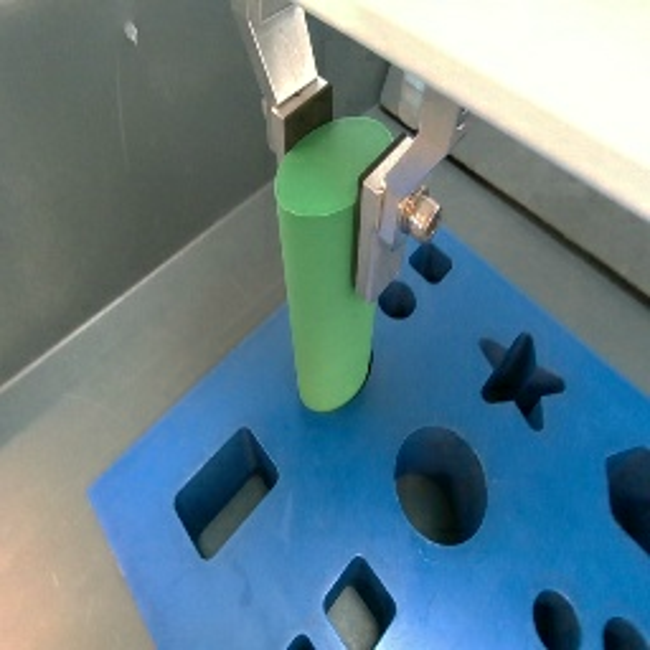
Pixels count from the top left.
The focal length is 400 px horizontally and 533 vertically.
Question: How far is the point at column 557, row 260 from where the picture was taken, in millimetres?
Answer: 318 mm.

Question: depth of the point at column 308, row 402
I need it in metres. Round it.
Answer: 0.20 m.

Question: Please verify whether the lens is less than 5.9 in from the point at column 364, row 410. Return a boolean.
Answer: False

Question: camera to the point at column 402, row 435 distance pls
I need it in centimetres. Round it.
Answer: 20 cm.

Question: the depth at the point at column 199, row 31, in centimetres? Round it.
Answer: 27 cm.

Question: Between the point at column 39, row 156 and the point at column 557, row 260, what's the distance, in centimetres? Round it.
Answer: 37 cm.

